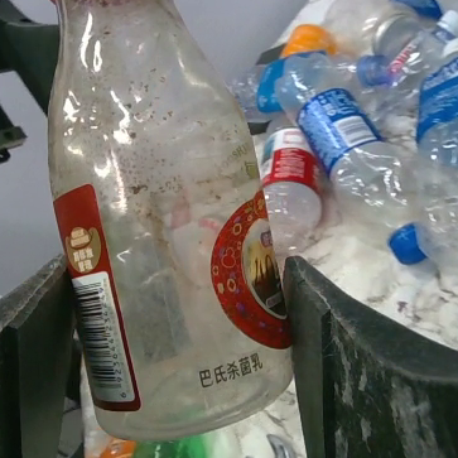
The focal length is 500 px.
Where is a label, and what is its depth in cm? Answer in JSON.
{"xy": [112, 384], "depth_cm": 11.8}
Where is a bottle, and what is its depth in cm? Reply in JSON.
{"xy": [186, 329], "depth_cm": 11.5}
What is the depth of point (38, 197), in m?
0.799
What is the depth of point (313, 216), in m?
0.459
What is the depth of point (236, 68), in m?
0.876
